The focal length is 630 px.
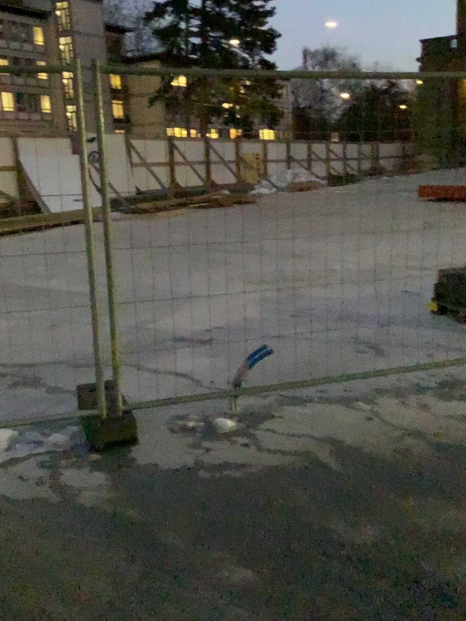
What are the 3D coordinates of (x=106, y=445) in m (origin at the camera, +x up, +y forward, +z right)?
(-0.72, 3.36, -0.67)

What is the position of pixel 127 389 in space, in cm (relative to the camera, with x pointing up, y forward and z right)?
(-51, 405, -68)

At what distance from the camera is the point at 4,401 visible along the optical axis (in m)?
3.69

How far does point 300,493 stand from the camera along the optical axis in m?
2.91

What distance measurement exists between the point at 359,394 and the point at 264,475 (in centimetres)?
119

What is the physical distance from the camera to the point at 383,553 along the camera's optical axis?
97.8 inches

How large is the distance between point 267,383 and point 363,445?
1021 mm

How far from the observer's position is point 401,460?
126 inches

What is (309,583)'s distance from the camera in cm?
233

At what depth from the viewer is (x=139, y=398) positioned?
157 inches

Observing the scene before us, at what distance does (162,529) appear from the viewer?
8.72 ft

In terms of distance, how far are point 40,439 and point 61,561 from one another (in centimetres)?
104

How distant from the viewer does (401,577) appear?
7.72 feet

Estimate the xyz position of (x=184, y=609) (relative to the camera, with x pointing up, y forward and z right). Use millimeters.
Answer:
(-1029, 2211, -169)

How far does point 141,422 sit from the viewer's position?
3671 millimetres

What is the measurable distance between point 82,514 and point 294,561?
95 cm

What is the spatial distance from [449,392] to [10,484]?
2634mm
